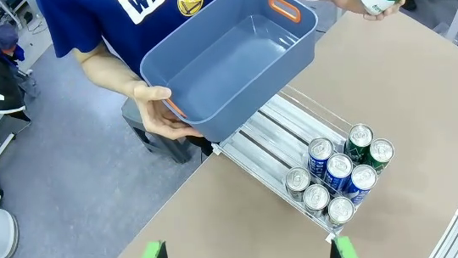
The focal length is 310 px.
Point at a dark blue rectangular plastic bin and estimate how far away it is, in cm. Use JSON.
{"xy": [232, 56], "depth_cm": 58.3}
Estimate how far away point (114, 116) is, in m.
2.038
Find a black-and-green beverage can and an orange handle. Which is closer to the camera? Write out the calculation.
Black-and-green beverage can: pixel (360, 135), depth ≈ 60.1 cm
Orange handle: pixel (277, 3), depth ≈ 53.3 cm
Depths: 53.3 < 60.1
Closer: orange handle
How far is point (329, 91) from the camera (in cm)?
80.8
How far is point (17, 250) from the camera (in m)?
1.726
